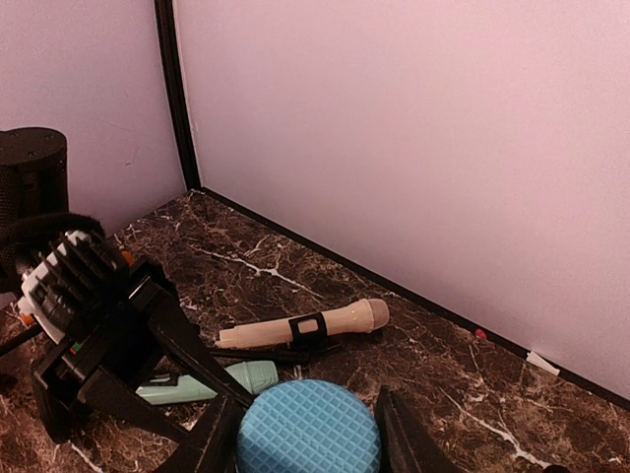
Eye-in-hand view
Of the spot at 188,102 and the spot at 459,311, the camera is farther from the spot at 188,102.
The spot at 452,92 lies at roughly 13.9 inches from the camera.
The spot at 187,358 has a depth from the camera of 6.3 inches.
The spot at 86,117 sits 21.9 inches from the camera.
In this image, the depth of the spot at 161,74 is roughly 25.8 inches.
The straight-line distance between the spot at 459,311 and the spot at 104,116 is 30.4 inches.
